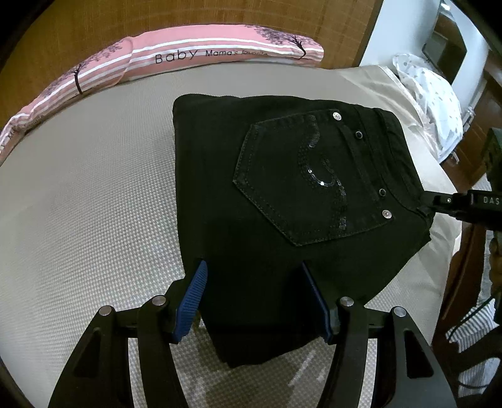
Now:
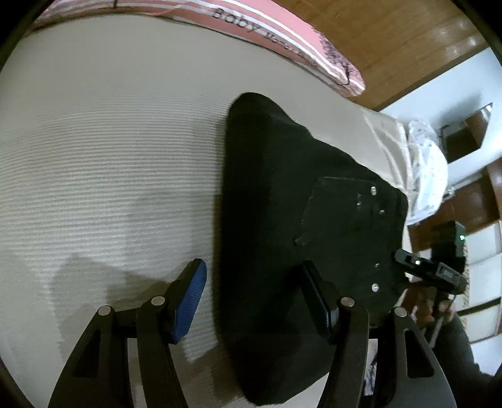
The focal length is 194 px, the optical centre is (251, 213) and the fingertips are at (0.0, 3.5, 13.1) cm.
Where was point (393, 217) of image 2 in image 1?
[381, 135]
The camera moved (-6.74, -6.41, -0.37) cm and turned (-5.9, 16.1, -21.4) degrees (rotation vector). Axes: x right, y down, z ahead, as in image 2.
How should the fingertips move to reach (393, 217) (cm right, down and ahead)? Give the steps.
Match in image 1: (381, 135)
Lens distortion: too large to triangulate
Depth ≈ 20.1 cm
Right of the camera ≈ 18.4 cm
Down from the camera ≈ 0.6 cm
From the fingertips = (right, down, depth) - fingertips = (18.4, 0.6, 20.1) - (0.0, 3.5, 13.1) = (18.4, -2.9, 7.0) cm
Between the fingers? no
